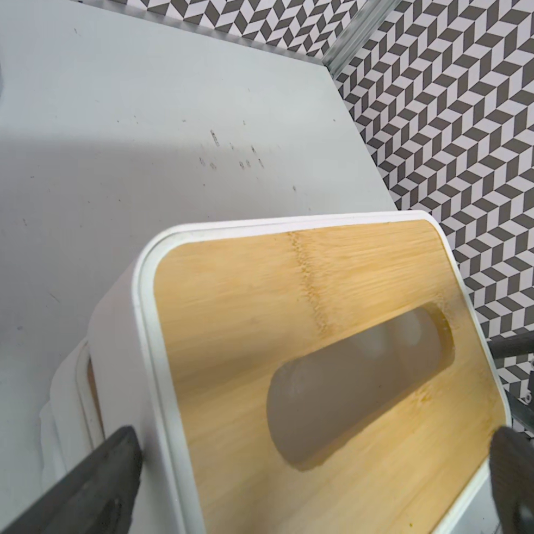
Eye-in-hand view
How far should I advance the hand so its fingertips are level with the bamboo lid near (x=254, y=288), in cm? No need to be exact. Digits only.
4
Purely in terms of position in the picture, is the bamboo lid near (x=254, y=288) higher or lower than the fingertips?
higher
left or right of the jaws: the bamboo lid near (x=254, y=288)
left
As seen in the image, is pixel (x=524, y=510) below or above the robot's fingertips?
below
